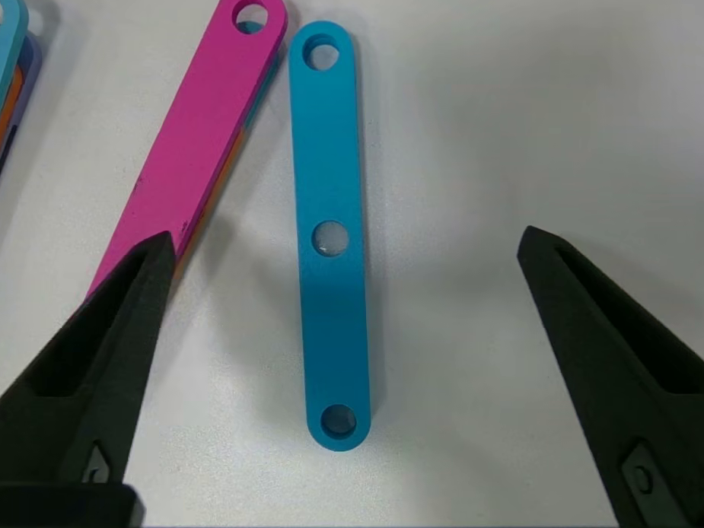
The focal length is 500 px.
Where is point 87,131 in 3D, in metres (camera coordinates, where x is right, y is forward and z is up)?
(-0.081, 0.145, 0.041)

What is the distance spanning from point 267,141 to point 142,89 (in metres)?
0.042

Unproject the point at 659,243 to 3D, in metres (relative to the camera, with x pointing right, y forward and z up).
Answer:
(0.080, 0.137, 0.005)

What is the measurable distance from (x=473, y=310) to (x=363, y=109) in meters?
0.064

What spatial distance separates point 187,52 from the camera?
143mm

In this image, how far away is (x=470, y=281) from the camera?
0.139 m

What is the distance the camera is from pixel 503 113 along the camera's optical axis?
0.454 ft

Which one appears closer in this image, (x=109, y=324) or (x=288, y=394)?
(x=109, y=324)

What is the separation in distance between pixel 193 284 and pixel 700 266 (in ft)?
0.452

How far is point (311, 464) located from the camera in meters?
0.142

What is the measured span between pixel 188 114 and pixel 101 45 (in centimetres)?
4.3

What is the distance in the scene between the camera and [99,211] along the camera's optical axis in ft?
0.477

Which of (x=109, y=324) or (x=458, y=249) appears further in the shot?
(x=458, y=249)

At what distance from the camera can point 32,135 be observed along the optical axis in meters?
0.146

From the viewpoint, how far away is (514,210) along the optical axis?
0.139m

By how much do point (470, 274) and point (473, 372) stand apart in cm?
2.7

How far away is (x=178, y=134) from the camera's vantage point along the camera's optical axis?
13.2 cm

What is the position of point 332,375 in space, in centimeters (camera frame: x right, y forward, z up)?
(-0.5, 13.6, -3.1)

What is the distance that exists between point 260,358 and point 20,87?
0.110 m

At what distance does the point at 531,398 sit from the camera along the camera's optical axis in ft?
0.456

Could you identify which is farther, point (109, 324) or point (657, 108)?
point (657, 108)
